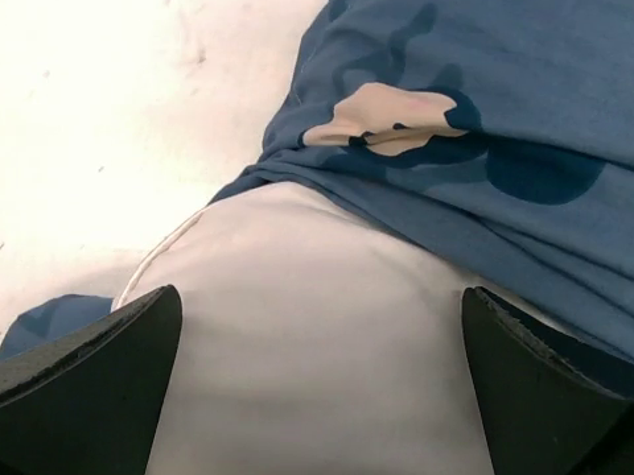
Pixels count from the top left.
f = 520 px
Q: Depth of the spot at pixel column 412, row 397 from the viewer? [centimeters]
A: It's about 14.3 cm away.
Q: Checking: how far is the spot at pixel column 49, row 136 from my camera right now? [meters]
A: Looks like 0.309 m.
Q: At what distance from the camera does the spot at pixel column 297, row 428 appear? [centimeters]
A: Maybe 14.4 cm.
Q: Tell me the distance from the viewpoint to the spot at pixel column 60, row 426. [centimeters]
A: Approximately 8.9 cm.
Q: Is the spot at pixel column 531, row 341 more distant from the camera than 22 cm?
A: Nope
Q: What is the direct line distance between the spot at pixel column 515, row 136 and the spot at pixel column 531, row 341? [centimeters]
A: Approximately 5.7 cm.
